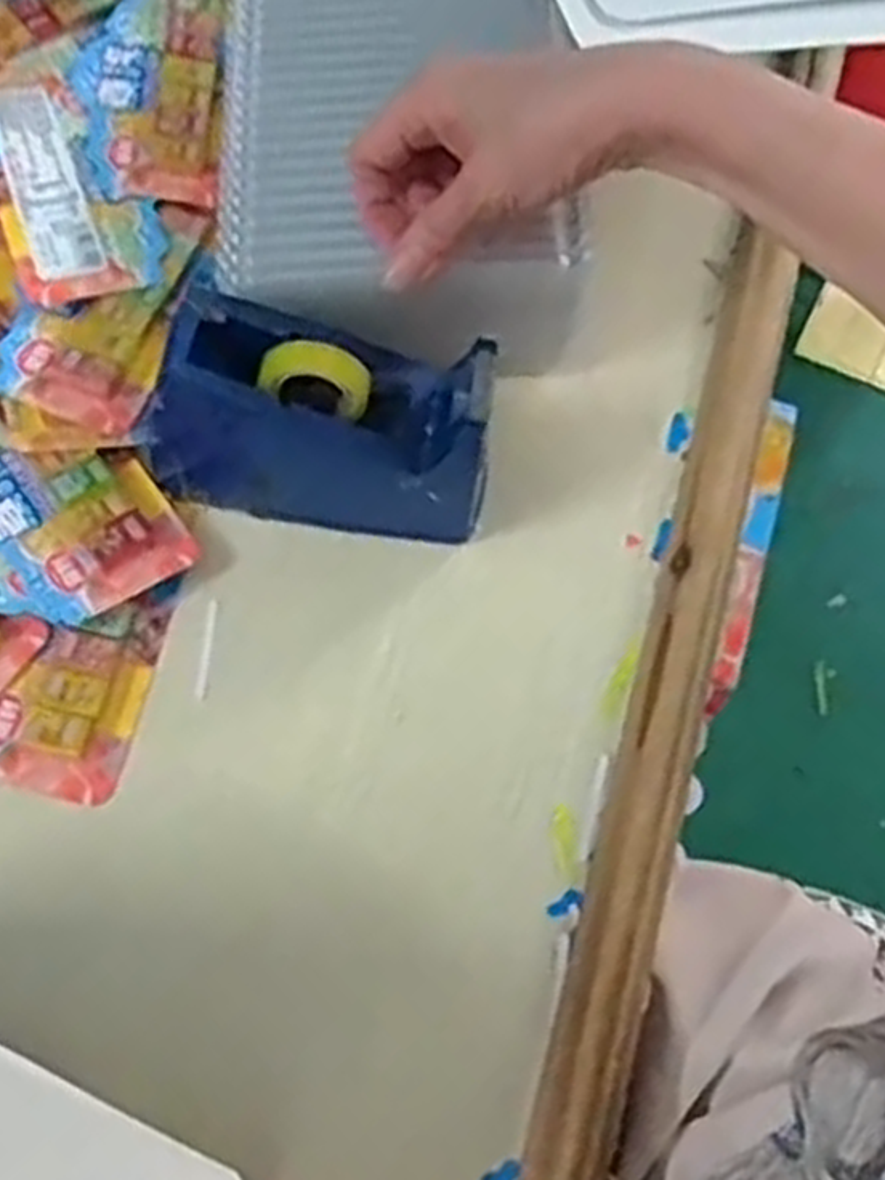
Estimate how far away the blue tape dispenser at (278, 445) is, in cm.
49.1
